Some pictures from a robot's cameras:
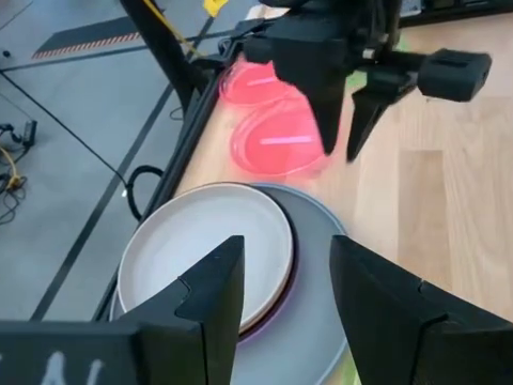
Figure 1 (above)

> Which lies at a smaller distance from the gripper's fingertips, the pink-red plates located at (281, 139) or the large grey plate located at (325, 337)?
the large grey plate
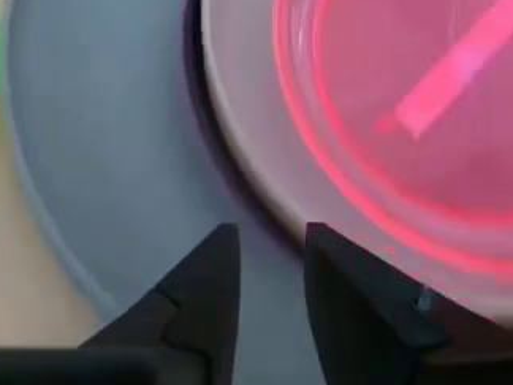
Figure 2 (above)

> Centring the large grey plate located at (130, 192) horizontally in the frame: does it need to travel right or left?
right
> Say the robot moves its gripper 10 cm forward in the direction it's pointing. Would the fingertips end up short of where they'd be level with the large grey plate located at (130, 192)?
nope
